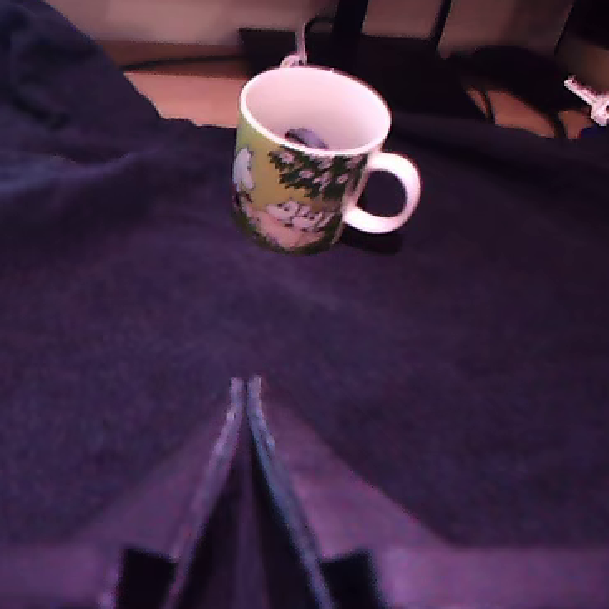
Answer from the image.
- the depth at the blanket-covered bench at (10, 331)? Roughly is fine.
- roughly 349 mm
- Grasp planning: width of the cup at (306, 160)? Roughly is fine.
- roughly 112 mm
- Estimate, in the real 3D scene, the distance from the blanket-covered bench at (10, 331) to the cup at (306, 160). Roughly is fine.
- roughly 168 mm
